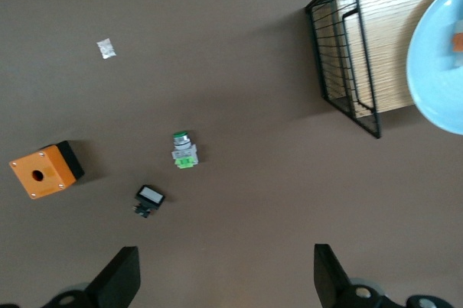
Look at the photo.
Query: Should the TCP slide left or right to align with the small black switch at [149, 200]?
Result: Pretty sure it's left.
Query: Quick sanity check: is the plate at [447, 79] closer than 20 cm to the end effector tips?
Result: no
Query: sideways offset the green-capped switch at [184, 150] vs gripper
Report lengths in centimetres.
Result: Roughly 10.4 cm to the left.
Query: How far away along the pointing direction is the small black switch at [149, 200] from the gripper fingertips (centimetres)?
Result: Around 39.5 cm to go.
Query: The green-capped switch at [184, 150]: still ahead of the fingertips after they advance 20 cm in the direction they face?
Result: yes
